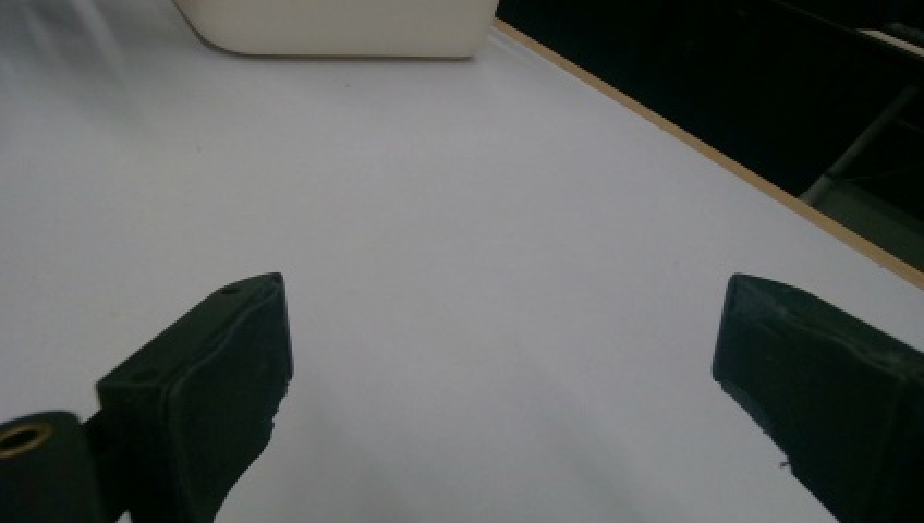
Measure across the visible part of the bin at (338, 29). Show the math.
True size: about 23.0 cm
Edges: (195, 29), (489, 29)
Size in the image = 489 - 195 = 294 px
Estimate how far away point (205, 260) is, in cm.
18.6
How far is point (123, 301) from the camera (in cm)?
16.3
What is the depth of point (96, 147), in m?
0.216
